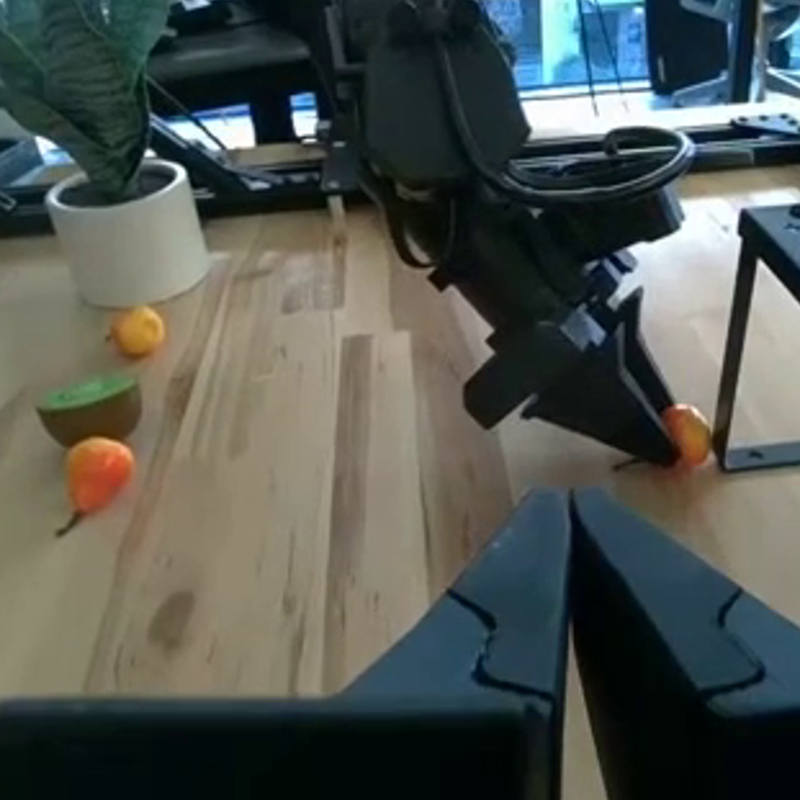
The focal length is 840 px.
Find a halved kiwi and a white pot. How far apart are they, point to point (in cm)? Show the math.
Halved kiwi: at (88, 410), depth ≈ 42.8 cm
White pot: at (135, 245), depth ≈ 56.9 cm
Gap in the image plane ≈ 11.3 cm
Depth gap = 56.9 - 42.8 = 14.1 cm
Distance = √(gap in the image plane² + depth gap²) = √(11.3² + 14.1²) = 18.1 cm
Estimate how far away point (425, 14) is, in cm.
31.1
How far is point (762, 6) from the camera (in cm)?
254.1
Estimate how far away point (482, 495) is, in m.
0.409
